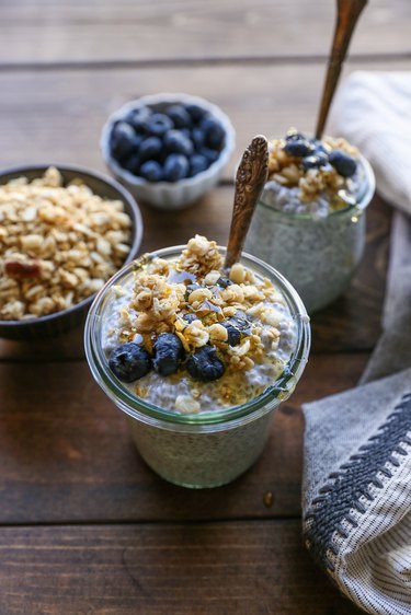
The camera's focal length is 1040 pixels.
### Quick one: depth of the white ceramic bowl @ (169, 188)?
The white ceramic bowl @ (169, 188) sits about 55.4 cm away.

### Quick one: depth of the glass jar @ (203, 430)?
The glass jar @ (203, 430) sits about 41.0 cm away.

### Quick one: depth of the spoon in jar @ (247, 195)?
The spoon in jar @ (247, 195) sits about 43.4 cm away.

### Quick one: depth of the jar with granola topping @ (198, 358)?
The jar with granola topping @ (198, 358) sits about 40.6 cm away.

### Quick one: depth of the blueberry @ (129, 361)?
The blueberry @ (129, 361) sits about 41.0 cm away.

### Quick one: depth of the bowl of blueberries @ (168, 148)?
The bowl of blueberries @ (168, 148) sits about 56.8 cm away.

